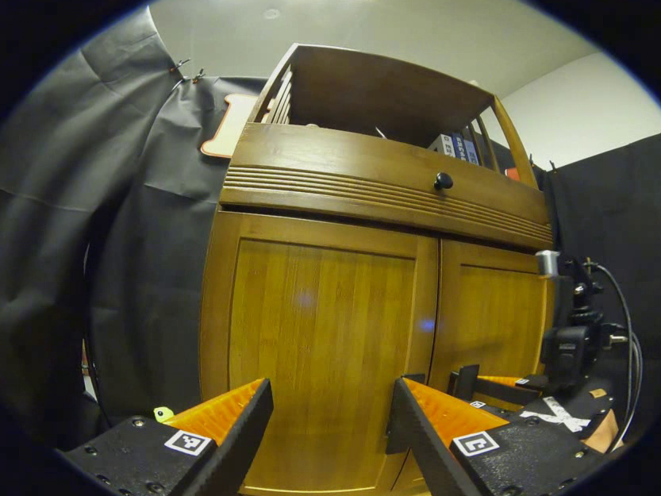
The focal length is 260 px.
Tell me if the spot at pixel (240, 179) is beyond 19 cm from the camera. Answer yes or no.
Yes.
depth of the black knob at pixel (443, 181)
29.9 cm, roughly.
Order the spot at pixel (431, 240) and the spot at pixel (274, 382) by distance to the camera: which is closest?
The spot at pixel (274, 382), by the look of it.
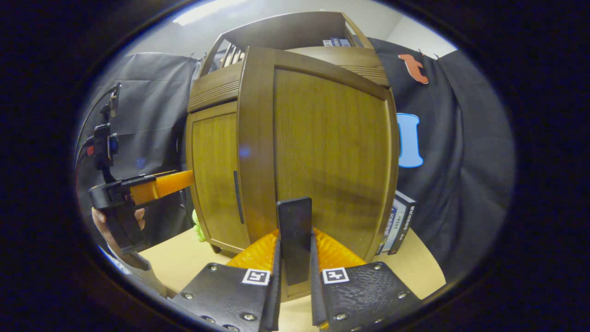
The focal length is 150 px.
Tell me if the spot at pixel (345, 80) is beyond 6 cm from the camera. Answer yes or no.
Yes.
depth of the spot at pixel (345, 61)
13.6 cm, roughly.
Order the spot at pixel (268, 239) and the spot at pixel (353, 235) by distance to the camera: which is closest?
The spot at pixel (268, 239), by the look of it.
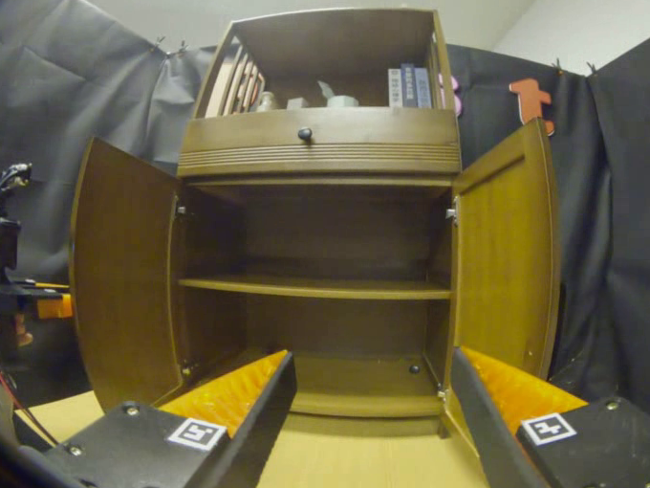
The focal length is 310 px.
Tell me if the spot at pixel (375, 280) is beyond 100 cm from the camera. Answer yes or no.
No.
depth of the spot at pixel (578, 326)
84.9 cm, roughly.
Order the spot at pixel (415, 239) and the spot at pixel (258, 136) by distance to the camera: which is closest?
The spot at pixel (258, 136), by the look of it.
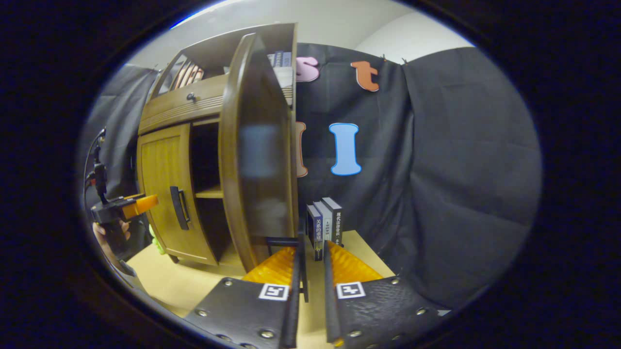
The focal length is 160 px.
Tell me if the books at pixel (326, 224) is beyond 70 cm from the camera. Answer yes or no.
No.
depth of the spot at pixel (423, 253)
72.3 cm, roughly.
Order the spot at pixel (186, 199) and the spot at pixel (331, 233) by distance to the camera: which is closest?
The spot at pixel (186, 199), by the look of it.
